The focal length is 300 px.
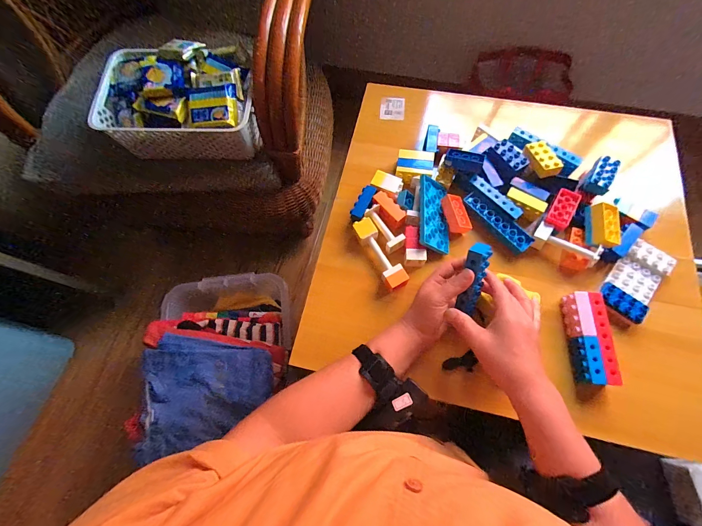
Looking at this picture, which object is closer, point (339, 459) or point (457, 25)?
point (339, 459)

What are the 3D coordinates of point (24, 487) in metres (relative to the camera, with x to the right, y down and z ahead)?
(-0.888, 0.610, 0.825)

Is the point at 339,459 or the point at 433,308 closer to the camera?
the point at 339,459

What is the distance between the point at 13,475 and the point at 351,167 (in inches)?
46.98

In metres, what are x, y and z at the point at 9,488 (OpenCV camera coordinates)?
(-0.906, 0.597, 0.805)

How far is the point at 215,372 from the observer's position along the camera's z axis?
0.620 m

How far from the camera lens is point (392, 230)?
1.717 feet

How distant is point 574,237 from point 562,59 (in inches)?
32.78

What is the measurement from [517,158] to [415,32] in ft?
2.752

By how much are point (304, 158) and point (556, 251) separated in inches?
24.10

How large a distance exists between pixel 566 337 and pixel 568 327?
0.63 inches

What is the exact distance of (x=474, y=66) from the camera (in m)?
1.089

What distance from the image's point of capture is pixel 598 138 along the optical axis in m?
1.255

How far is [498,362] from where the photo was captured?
13.99 inches

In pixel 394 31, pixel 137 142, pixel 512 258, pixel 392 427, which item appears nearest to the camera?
pixel 392 427

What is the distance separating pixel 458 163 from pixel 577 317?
1.002ft

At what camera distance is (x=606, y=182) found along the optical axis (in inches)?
19.04

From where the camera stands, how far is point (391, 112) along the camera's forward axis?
628mm

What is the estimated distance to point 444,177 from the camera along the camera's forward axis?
1.794 feet

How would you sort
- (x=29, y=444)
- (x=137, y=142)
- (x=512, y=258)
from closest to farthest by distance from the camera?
(x=512, y=258), (x=137, y=142), (x=29, y=444)

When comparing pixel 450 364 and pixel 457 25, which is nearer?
pixel 450 364

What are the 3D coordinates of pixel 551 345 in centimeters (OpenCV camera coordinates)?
(30.9, 12.7, 46.7)

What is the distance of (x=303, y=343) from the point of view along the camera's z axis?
0.485 m
